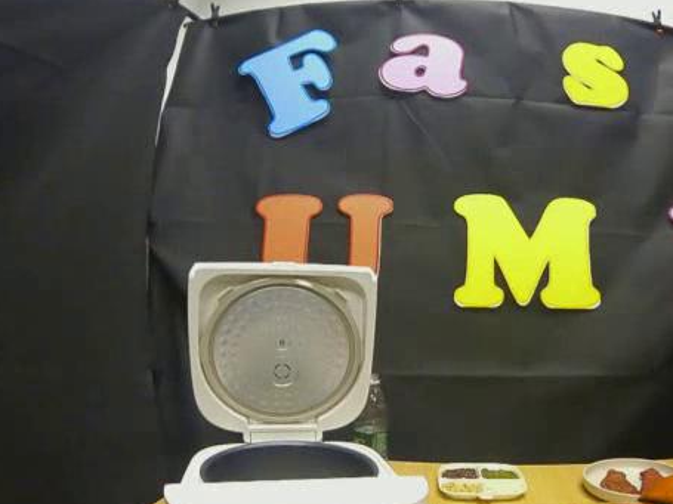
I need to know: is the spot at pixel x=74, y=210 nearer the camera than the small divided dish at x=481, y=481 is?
nope
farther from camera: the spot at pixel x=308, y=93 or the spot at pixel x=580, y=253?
the spot at pixel x=308, y=93
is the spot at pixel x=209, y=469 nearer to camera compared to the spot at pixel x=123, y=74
yep
